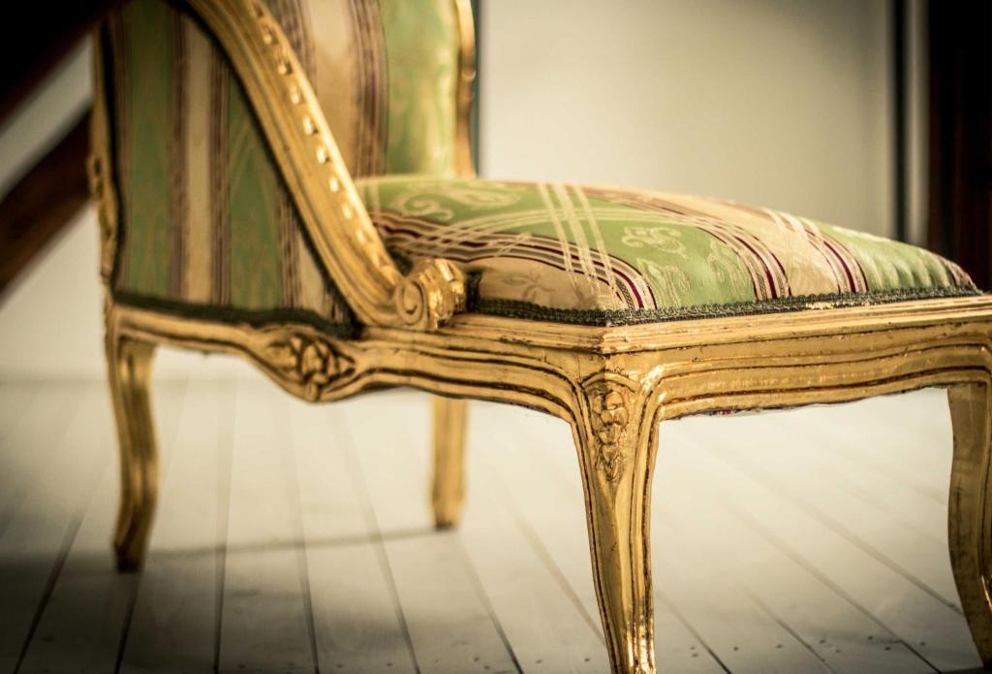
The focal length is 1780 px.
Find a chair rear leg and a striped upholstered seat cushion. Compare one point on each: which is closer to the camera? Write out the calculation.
Chair rear leg: at (134, 446), depth ≈ 225.7 cm
Striped upholstered seat cushion: at (642, 250), depth ≈ 162.5 cm
Compare the depths: 162.5 < 225.7
Closer: striped upholstered seat cushion
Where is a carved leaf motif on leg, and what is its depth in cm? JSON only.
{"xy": [609, 425], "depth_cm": 156.2}
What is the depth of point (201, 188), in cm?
203.7
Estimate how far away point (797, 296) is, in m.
1.68
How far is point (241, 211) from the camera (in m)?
1.97
